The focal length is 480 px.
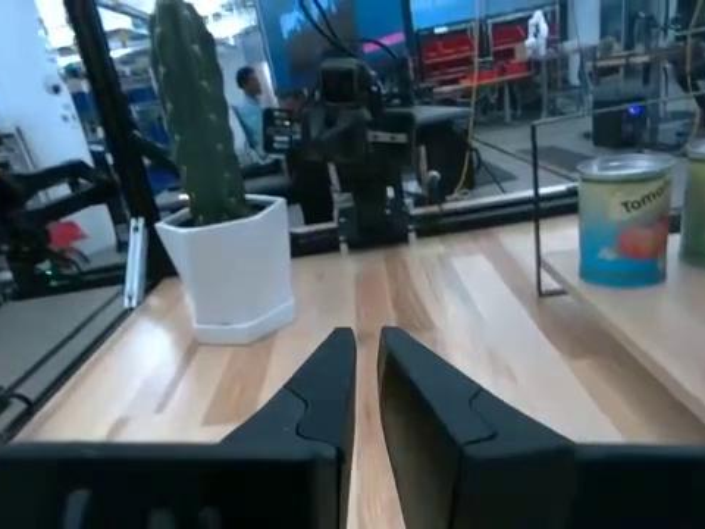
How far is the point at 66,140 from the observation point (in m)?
4.390

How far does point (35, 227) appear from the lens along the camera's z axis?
782 mm

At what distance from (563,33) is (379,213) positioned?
14.195 ft

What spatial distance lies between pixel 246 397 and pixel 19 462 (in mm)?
412

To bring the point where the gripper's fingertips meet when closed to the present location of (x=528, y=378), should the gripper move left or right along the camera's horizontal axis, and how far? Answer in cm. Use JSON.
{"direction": "right", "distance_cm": 13.7}

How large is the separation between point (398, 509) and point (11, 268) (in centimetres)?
83.5

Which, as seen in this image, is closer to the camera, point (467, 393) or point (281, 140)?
point (467, 393)

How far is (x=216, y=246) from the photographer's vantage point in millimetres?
476

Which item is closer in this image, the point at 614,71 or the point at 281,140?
the point at 281,140

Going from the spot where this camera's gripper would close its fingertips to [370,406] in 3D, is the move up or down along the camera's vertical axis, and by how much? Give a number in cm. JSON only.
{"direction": "down", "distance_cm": 9.6}

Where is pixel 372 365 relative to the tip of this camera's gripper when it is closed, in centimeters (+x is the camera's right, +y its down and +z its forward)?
(1.5, 7.5, 33.7)

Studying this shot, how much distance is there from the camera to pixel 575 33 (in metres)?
4.192

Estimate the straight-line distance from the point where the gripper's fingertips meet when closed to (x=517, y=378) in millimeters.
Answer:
320

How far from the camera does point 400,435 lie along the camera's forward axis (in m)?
0.089

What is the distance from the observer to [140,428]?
15.91 inches

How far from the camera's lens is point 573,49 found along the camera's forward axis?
4232 millimetres

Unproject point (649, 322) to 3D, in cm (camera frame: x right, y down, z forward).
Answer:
(21.5, 4.2, 35.5)

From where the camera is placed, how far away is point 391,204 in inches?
30.71

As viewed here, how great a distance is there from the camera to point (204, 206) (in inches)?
19.79

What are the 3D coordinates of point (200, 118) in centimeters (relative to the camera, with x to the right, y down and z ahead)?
(-15.0, -14.4, 45.9)

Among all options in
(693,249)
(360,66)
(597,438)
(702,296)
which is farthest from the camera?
(360,66)

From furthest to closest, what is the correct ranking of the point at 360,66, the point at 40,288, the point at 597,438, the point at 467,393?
the point at 40,288
the point at 360,66
the point at 597,438
the point at 467,393

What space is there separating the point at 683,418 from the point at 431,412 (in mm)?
338

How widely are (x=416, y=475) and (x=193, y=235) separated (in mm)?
429

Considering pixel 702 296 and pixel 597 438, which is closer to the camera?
pixel 597 438

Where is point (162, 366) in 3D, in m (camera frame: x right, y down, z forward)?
(-0.208, 0.111, 0.503)

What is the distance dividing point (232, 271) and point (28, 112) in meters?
4.859
